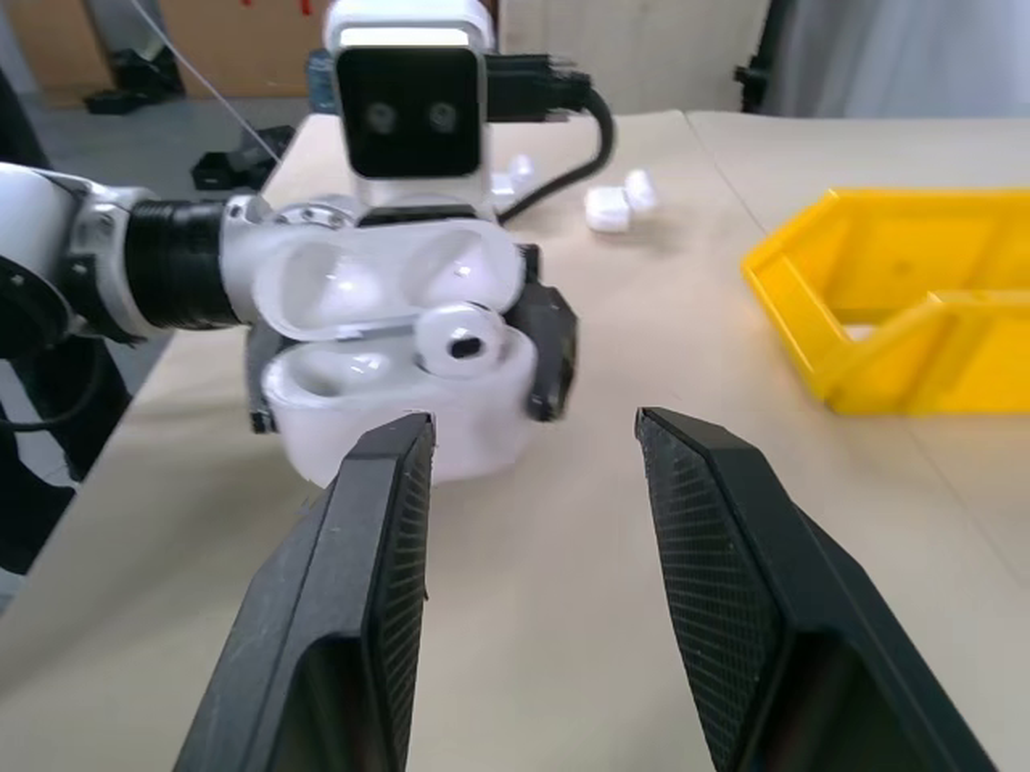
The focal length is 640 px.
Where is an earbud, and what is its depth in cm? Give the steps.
Position in the image: (459, 336)
Edges: (416, 340), (502, 340)
Span in the image = 502 - 416 = 86 px
Actual span ≈ 2.0 cm
Depth = focal length * actual span / span in the image = 640 * 2.0 / 86 = 14.9 cm
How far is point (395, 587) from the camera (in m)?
0.065
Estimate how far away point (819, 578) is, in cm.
6.1
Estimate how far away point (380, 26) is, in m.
0.172
